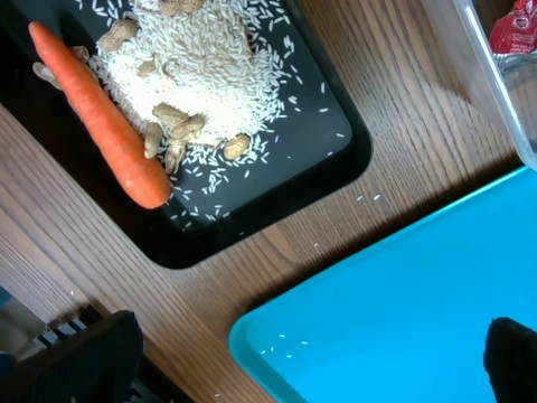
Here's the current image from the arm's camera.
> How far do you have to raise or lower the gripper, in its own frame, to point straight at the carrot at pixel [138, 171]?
down 0.021 m
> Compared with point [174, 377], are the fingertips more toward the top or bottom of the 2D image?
top
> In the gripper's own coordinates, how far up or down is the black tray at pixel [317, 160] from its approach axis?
down 0.022 m
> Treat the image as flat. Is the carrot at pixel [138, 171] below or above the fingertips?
above
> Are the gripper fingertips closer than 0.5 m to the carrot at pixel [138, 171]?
yes
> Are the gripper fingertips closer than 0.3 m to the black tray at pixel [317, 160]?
yes
